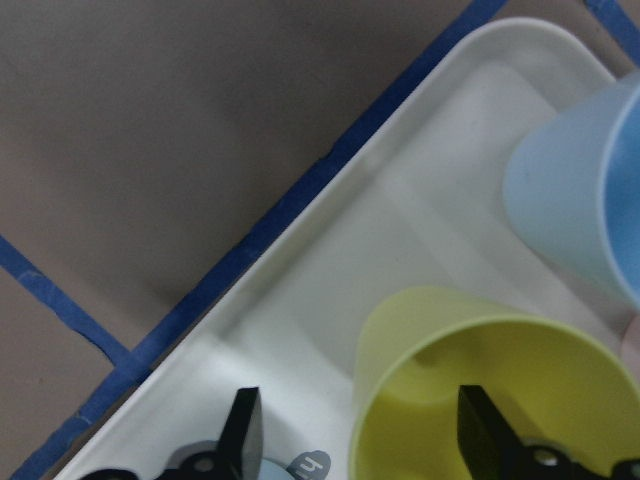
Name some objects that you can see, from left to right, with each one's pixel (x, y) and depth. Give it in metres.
- white plastic tray: [420, 202], 0.188 m
- yellow plastic cup: [554, 383], 0.156 m
- light blue cup: [571, 188], 0.136 m

